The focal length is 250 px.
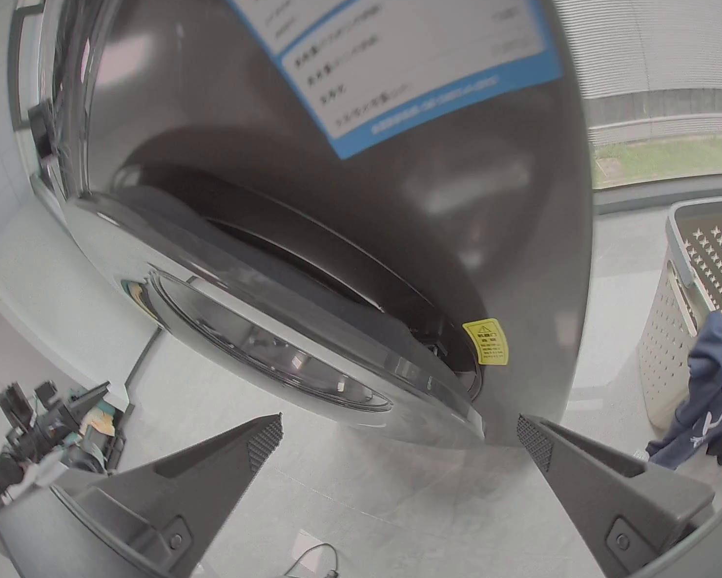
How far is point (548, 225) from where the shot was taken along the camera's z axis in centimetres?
6.7

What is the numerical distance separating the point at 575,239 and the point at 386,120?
0.235ft

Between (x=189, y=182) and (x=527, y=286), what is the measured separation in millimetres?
157

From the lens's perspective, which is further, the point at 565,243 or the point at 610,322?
the point at 610,322

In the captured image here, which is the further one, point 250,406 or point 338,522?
point 250,406

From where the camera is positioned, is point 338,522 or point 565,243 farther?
point 338,522

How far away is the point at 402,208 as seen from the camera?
0.083 metres

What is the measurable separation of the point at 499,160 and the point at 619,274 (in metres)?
0.782

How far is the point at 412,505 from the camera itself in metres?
0.454

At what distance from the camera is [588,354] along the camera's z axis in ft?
1.423

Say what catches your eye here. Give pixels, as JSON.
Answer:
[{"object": "door", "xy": [299, 341]}]

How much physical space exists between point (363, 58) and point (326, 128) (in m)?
0.023

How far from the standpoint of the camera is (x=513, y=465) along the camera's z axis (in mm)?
396

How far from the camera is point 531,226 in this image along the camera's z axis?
70 mm

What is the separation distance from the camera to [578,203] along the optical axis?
0.188 feet

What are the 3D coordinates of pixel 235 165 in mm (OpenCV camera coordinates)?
(-49, -47, 88)

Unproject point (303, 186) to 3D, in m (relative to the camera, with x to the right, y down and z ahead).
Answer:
(-0.022, -0.037, 0.089)

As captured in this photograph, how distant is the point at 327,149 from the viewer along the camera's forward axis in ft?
0.245
